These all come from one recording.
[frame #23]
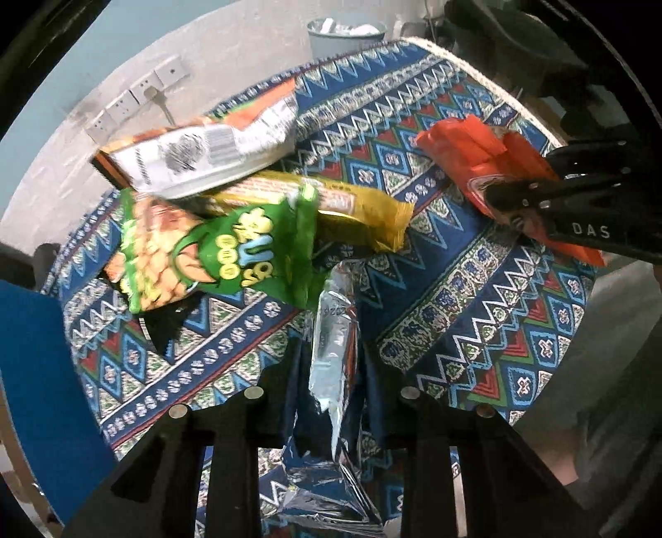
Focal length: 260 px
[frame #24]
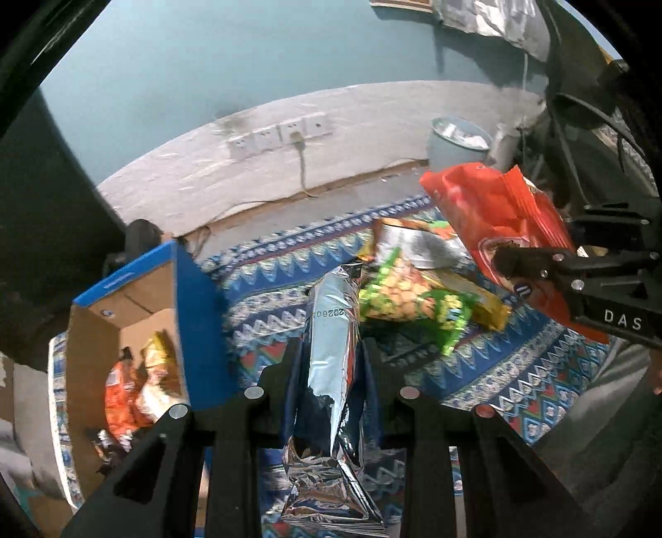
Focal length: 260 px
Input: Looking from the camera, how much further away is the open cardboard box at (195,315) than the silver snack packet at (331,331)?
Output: 12 cm
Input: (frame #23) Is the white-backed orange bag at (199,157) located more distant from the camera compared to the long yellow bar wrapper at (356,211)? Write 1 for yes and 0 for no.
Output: 0
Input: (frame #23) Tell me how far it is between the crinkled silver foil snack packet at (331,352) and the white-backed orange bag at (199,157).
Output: 14 cm
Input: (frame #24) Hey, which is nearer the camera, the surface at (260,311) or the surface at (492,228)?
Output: the surface at (492,228)
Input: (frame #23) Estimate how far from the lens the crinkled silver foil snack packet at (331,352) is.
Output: 10 cm
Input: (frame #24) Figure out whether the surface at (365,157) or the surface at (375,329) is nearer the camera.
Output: the surface at (375,329)
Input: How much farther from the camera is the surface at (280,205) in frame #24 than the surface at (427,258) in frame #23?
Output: 77 cm
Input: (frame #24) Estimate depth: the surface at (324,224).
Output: 37 cm
